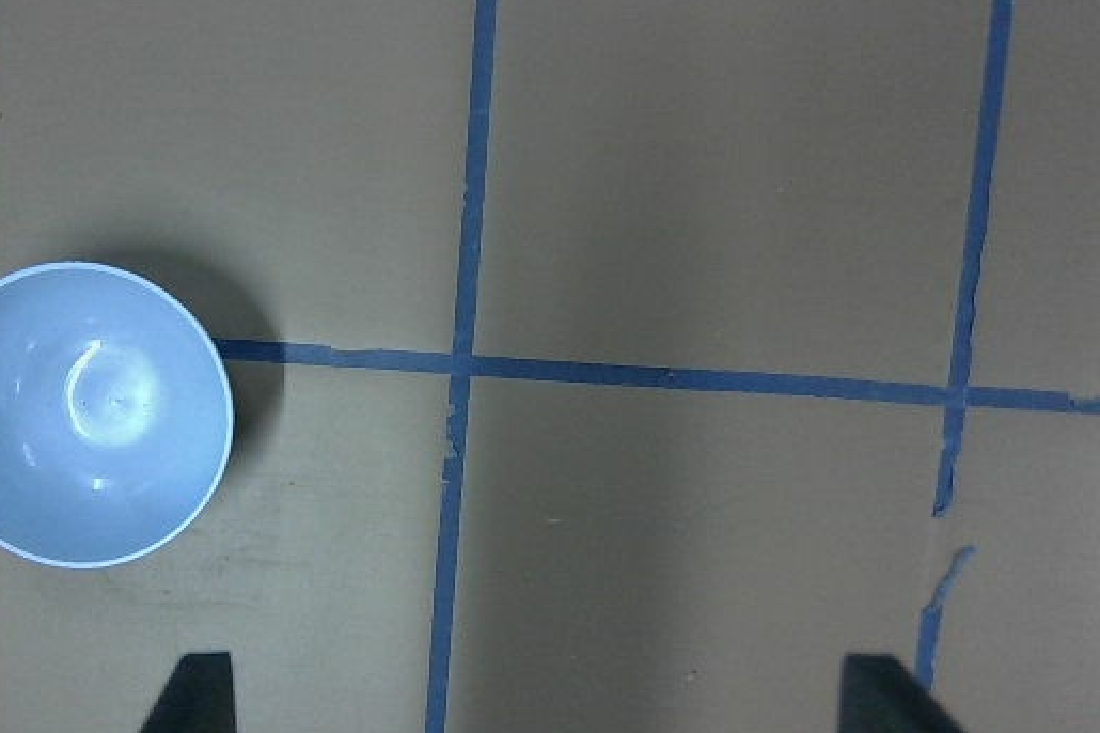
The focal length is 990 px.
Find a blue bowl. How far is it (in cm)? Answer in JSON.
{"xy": [77, 396], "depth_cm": 48.9}
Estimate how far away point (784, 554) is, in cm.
49.1
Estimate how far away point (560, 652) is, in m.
0.499
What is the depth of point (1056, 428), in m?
0.481
